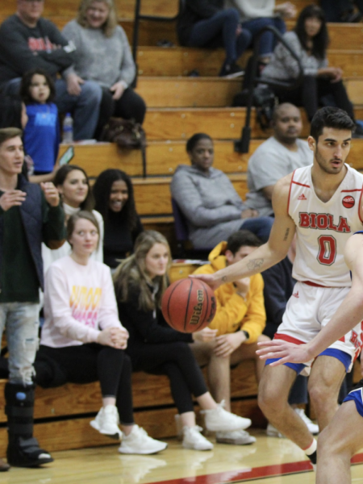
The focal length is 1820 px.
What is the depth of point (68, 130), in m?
15.07
